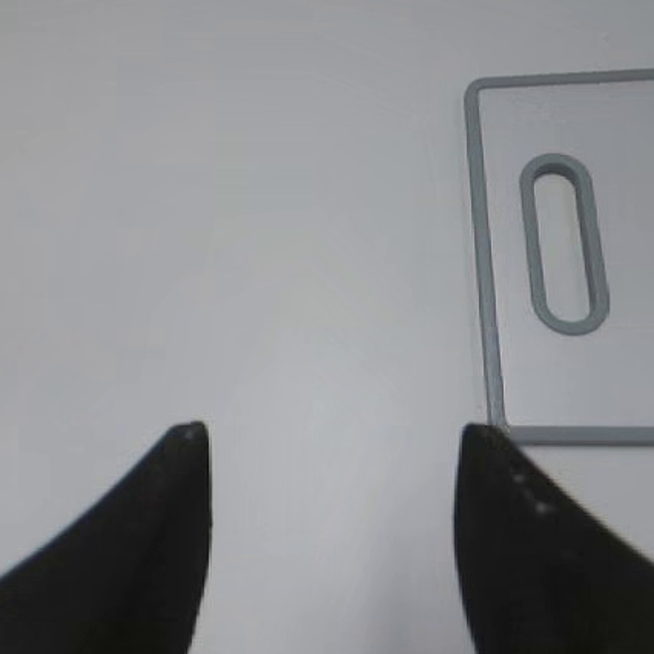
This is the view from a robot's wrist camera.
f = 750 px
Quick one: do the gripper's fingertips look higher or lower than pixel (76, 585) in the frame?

higher

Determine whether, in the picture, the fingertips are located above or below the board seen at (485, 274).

below

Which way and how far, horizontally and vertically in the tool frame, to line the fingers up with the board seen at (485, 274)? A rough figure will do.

right: 9 centimetres, down: 7 centimetres

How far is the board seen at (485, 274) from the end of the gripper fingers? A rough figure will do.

32 centimetres

